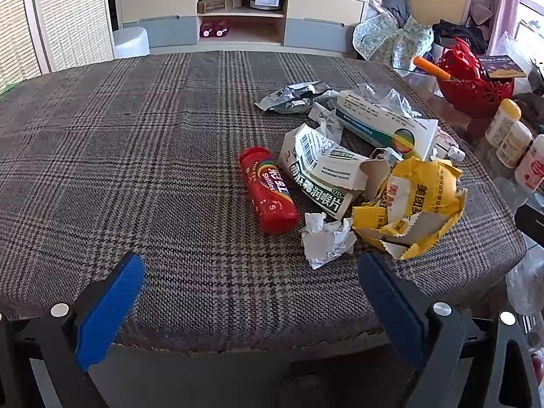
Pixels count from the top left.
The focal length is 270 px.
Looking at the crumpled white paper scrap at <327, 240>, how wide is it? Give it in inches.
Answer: Somewhere near 1.7 in.
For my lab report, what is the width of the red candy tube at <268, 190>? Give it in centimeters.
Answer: My estimate is 3.5 cm.
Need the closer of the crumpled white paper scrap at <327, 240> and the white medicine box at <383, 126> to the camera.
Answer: the crumpled white paper scrap
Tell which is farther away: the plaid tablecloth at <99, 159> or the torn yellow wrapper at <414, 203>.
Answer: The plaid tablecloth is more distant.
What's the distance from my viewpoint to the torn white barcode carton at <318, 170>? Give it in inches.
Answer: The torn white barcode carton at <318, 170> sits about 10.6 in away.
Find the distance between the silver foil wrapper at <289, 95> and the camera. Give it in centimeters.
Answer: About 35.7 cm.
